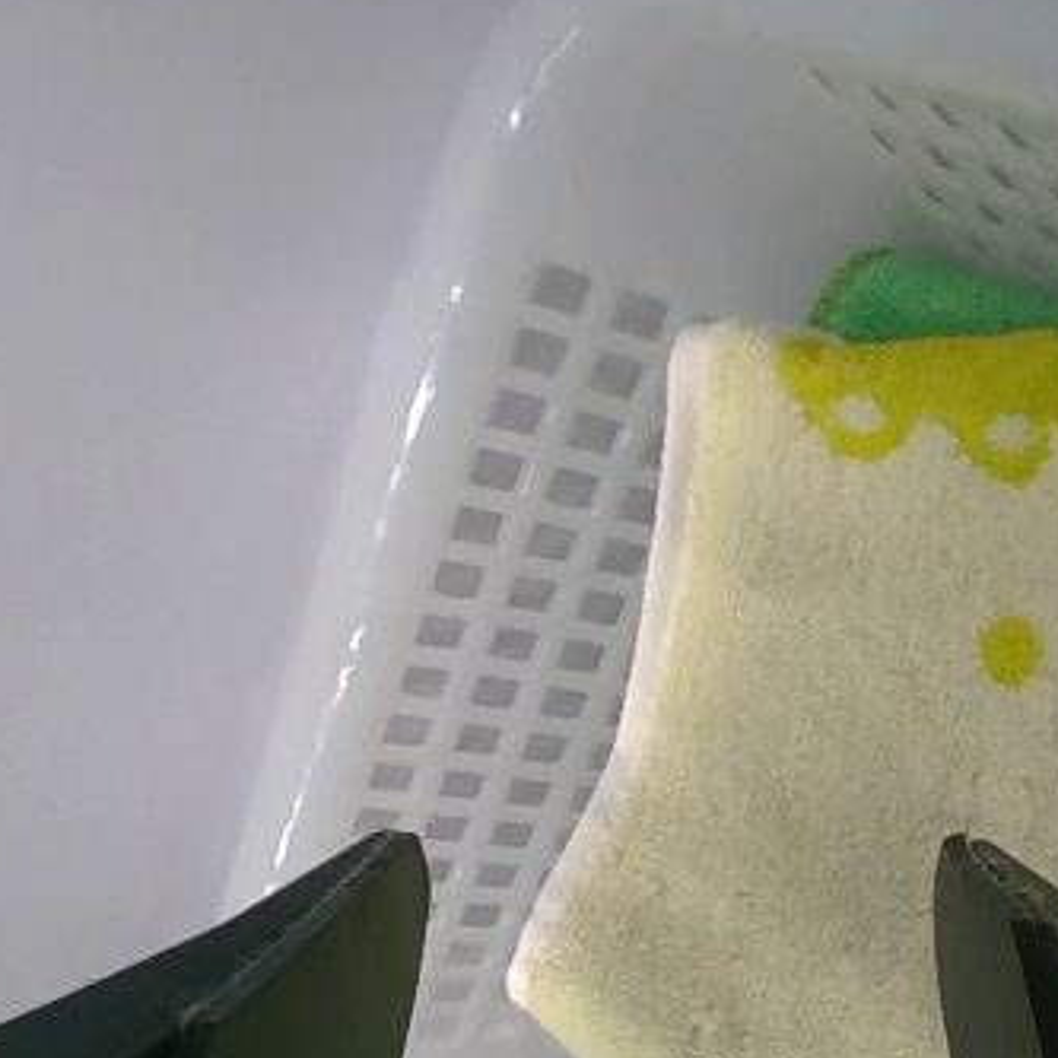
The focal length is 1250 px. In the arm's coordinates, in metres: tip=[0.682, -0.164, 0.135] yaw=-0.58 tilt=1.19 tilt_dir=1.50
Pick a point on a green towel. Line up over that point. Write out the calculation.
Green towel: pixel (888, 297)
Spot straight below the gripper: (899, 859)
Offset right in the image: about -0.002 m
Offset up in the image: about 0.081 m
Image right, in the arm's axes = (cos(yaw), sin(yaw)) = (cos(-0.58), sin(-0.58)) = (0.836, -0.548)
Image up, in the arm's axes = (-sin(yaw), cos(yaw)) = (0.548, 0.836)
Move = offset right * image right + offset up * image up = -0.002 * (0.836, -0.548) + 0.081 * (0.548, 0.836) = (0.043, 0.069) m
Goal = tip + move = (0.682, -0.164) + (0.043, 0.069) = (0.725, -0.095) m
Length of the move = sqrt(0.043^2 + 0.069^2) = 0.081 m
Lined up to begin with (within 0.02 m)? 0.081 >= 0.02, so no
